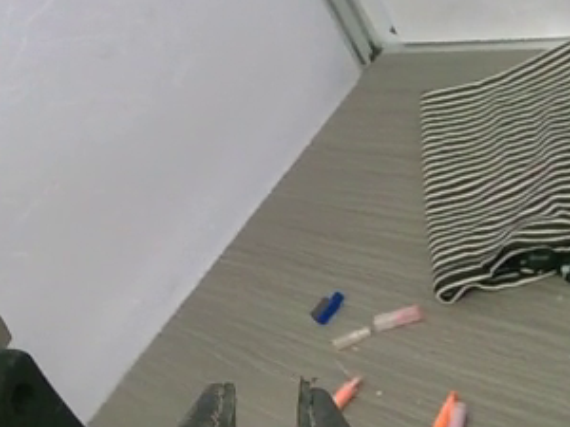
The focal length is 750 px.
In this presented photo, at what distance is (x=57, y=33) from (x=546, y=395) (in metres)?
0.551

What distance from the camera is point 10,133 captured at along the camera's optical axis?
721mm

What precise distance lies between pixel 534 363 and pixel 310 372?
0.191m

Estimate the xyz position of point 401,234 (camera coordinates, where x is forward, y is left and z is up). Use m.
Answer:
(0.700, -0.108, -0.021)

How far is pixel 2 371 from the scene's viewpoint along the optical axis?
163 millimetres

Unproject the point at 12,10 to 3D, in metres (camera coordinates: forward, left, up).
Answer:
(0.711, 0.252, 0.186)

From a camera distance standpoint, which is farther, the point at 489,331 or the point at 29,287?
the point at 29,287

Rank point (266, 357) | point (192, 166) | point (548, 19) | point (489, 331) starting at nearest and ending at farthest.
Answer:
1. point (489, 331)
2. point (266, 357)
3. point (548, 19)
4. point (192, 166)

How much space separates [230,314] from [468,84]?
33.8 cm

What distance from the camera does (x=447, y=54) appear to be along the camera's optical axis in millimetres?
875

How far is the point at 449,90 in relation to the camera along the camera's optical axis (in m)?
0.795

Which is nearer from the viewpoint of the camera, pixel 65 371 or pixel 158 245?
pixel 65 371

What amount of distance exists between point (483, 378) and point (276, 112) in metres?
0.484

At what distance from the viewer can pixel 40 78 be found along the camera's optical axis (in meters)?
0.735

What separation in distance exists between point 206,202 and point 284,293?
202 mm

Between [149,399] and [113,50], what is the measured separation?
355mm

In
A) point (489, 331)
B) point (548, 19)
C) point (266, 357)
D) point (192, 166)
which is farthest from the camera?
point (192, 166)

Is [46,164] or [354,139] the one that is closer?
[46,164]

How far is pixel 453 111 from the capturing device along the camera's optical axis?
2.526 ft

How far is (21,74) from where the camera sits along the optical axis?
28.43 inches

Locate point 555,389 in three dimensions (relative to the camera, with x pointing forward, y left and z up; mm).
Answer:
(507, -187, -122)

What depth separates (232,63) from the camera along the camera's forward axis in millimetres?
879

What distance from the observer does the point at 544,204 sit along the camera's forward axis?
2.024 ft
